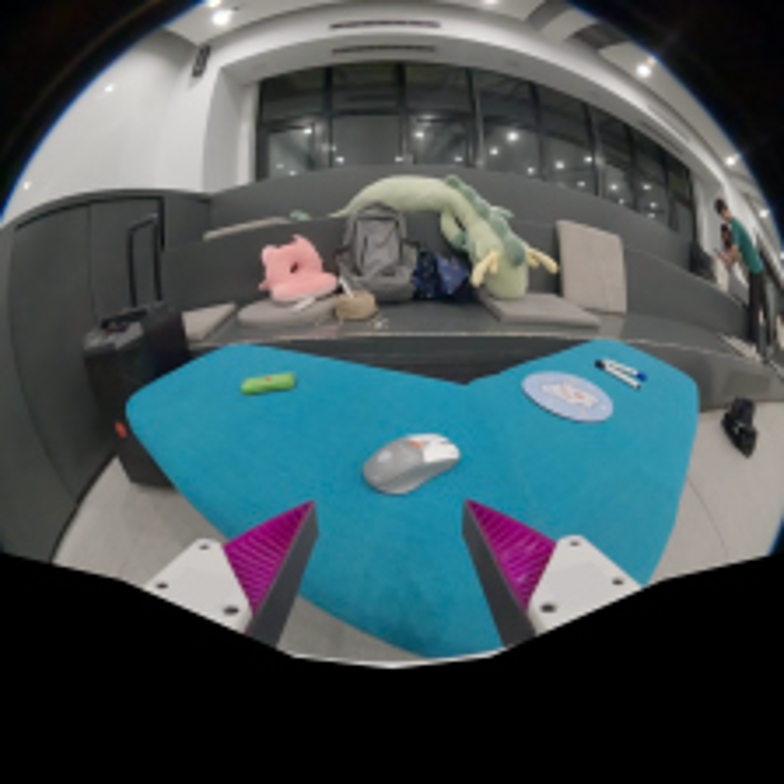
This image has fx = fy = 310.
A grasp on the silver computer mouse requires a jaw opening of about 56 mm.
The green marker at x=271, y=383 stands 24 mm high.
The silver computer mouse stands 33 mm high.
